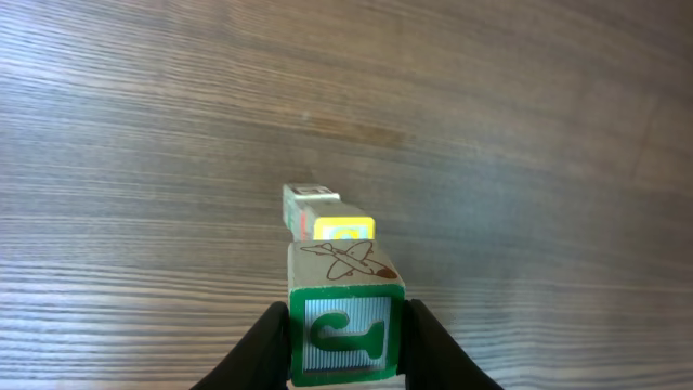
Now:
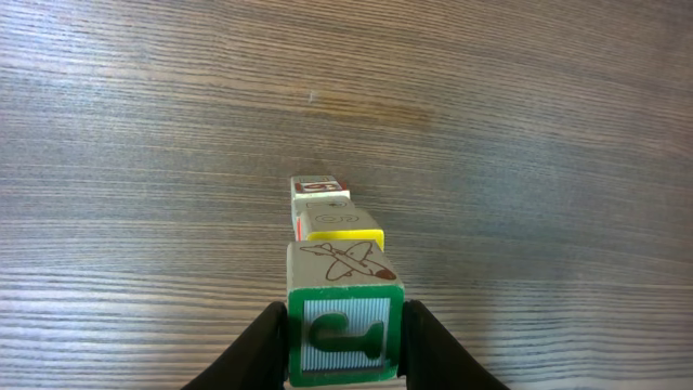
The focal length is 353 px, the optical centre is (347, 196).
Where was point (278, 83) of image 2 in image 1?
[277, 104]
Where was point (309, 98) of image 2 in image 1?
[302, 117]
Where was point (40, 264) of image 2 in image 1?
[48, 258]
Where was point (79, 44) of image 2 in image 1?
[106, 62]
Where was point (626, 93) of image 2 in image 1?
[554, 126]
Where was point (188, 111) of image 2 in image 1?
[198, 124]
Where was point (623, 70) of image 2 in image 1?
[551, 108]
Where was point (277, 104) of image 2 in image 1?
[275, 122]
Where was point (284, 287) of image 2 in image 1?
[276, 283]
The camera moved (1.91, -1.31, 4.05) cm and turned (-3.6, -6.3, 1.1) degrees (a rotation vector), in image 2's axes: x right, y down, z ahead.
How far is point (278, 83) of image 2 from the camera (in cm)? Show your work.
In image 1: (277, 104)
Lens distortion: small
Without the rotation = (277, 104) rotated by (3.6, 6.3, -1.1) degrees = (314, 83)
Disparity in x = 314 - 278 = 36 px
Pixels from centre = 314 - 347 = -33 px
Depth = (focal length * move right - pixels from centre * move ahead) / disparity = (353 * 1.91 - (-33) * 4.05) / 36 = (674.23 - (-133.65)) / 36 = 807.88 / 36 = 22.4 cm
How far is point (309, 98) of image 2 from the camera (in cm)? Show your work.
In image 1: (302, 117)
Lens distortion: small
Without the rotation = (302, 117) rotated by (3.6, 6.3, -1.1) degrees = (339, 95)
Disparity in x = 339 - 309 = 30 px
Pixels from centre = 339 - 347 = -8 px
Depth = (focal length * move right - pixels from centre * move ahead) / disparity = (353 * 1.91 - (-8) * 4.05) / 30 = (674.23 - (-32.4)) / 30 = 706.63 / 30 = 23.6 cm
